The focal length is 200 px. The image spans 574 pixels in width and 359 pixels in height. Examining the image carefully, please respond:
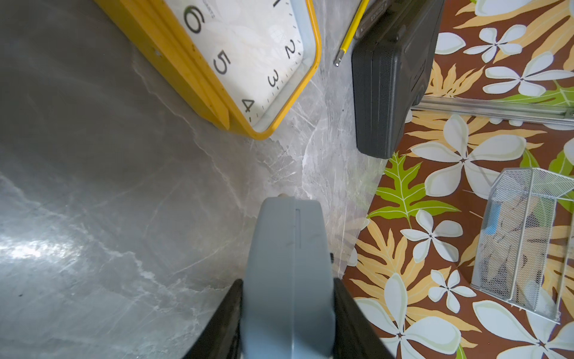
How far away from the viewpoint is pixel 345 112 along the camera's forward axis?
1.055 ft

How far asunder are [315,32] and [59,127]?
0.164 metres

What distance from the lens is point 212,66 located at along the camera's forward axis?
114 mm

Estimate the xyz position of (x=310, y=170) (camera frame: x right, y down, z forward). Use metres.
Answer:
(0.035, -0.009, 0.289)

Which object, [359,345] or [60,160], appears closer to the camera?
[359,345]

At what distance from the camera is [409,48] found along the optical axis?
0.865ft

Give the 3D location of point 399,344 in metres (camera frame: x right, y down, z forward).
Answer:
(0.317, 0.435, 0.559)

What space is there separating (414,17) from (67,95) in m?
0.374

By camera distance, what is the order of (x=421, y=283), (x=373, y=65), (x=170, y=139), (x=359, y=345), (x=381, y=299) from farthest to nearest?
(x=381, y=299)
(x=421, y=283)
(x=373, y=65)
(x=170, y=139)
(x=359, y=345)

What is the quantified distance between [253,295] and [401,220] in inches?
26.87

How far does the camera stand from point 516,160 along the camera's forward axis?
543 mm

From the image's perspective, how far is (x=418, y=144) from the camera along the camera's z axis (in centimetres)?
68.1

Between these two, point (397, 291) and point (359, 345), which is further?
point (397, 291)

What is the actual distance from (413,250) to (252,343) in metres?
0.672

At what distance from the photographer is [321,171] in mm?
316

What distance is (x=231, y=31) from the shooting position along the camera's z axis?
0.117 m

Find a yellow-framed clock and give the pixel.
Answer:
[248, 62]

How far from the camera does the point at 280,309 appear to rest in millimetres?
81
